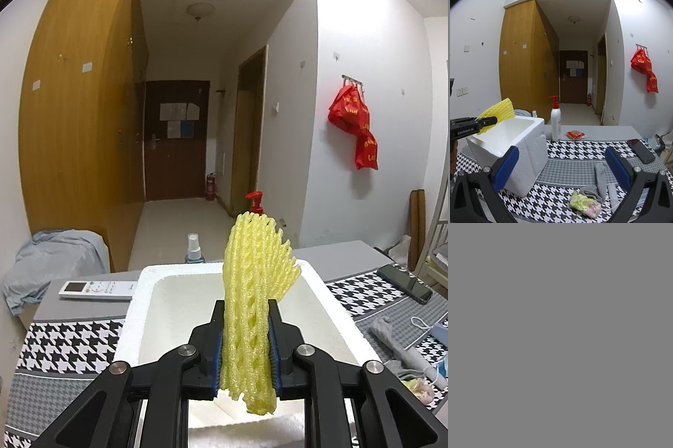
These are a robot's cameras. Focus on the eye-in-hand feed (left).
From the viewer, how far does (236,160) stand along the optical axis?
2790 mm

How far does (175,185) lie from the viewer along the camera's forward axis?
3.821 m

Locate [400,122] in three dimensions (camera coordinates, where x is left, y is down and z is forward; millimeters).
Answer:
(-1472, -938, 1387)

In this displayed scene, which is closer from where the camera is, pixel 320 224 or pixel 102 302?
pixel 102 302

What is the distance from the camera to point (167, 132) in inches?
136.20

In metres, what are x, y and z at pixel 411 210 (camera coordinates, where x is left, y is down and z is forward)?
(-1.876, -0.197, 1.728)

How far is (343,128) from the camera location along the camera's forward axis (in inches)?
49.43

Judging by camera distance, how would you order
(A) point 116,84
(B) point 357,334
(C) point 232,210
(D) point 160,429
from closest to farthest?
(D) point 160,429
(B) point 357,334
(A) point 116,84
(C) point 232,210

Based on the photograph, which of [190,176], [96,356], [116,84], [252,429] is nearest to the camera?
[252,429]

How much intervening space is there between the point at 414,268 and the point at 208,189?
10.480 feet

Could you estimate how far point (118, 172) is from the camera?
1.705 m

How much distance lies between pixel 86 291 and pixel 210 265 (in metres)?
0.326

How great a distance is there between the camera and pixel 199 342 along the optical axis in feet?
0.269

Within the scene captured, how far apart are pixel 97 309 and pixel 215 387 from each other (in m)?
0.405

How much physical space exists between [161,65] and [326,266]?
12.859ft

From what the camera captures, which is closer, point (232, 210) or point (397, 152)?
point (397, 152)

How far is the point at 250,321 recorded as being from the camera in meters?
0.089

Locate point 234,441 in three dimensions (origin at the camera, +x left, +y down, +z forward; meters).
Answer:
(-0.002, 0.100, 0.070)

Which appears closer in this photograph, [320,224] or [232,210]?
[320,224]

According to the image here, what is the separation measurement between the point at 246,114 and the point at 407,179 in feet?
6.334

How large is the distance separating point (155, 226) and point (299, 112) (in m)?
2.085

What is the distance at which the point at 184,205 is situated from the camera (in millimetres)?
3545

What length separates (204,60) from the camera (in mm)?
3120
